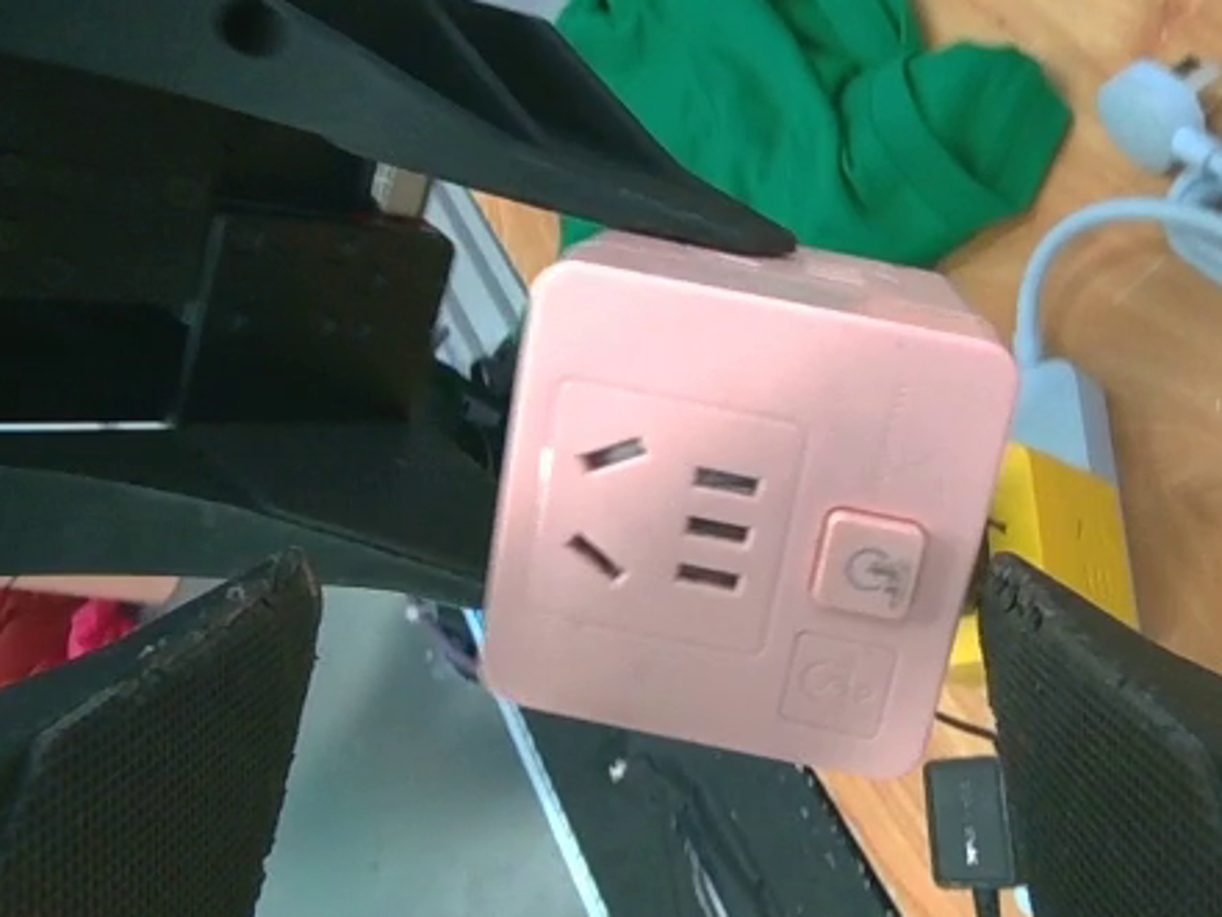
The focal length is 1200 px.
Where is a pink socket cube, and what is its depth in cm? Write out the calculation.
Position in the image: (760, 400)
Endpoints: (510, 447), (980, 541)
Size in the image = sqrt((980 - 510)^2 + (541 - 447)^2) = 479 px
Real size ≈ 5.8 cm
Distance from the camera = focal length * real size / size in the image = 1200 * 5.8 / 479 = 14.5 cm
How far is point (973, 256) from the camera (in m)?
0.457
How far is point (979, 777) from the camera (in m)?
0.328
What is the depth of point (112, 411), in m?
0.210
